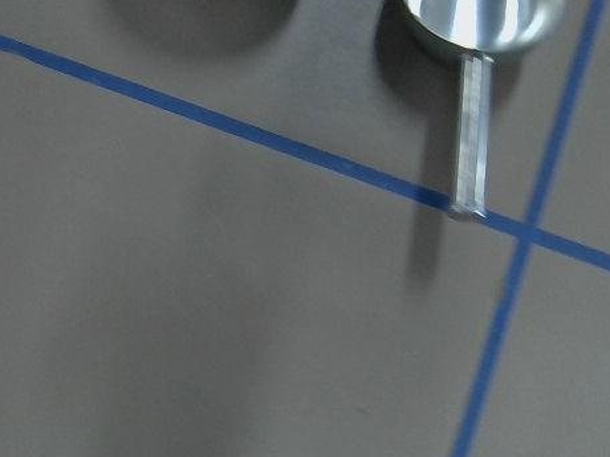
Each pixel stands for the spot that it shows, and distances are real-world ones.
Input: Between the spot at pixel (x=89, y=411) and the spot at pixel (x=489, y=50), how far is it? Tell me briefly.
Output: Around 32.0 cm.
Input: How far back from the lens is the spot at pixel (x=562, y=85)? Tell me briefly.
Output: Close to 40.8 cm.
Input: Distance, the spot at pixel (x=232, y=9) to the spot at pixel (x=562, y=85)? Tell me briefly.
Output: They're about 21.8 cm apart.
